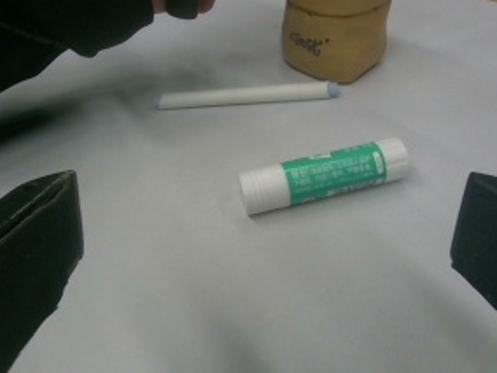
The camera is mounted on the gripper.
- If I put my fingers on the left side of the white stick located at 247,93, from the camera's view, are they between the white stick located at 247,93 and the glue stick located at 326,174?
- No
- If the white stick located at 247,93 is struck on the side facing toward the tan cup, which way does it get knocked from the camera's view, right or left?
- Left
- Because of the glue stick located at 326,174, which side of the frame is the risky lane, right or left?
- Right
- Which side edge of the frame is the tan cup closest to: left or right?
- Right
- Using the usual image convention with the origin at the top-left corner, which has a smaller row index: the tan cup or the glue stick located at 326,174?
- The tan cup
